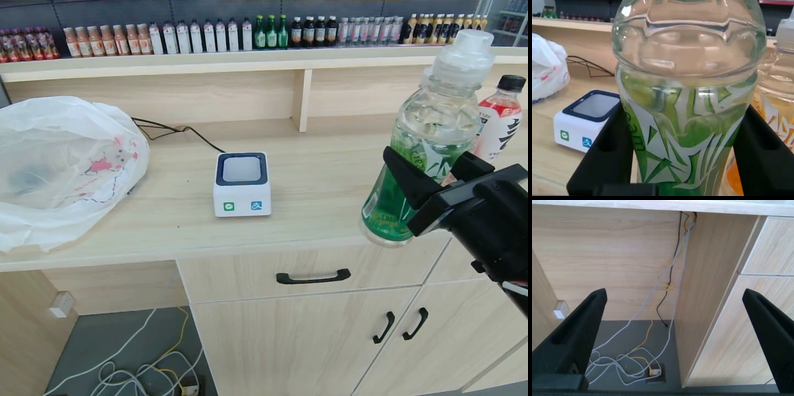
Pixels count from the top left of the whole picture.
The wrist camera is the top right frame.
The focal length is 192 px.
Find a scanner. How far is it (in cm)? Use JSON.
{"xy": [589, 120], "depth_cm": 30.9}
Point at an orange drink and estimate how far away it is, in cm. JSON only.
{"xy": [789, 95], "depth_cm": 17.2}
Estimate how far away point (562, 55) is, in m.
0.563
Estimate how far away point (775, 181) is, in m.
0.066
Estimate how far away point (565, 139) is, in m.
0.323
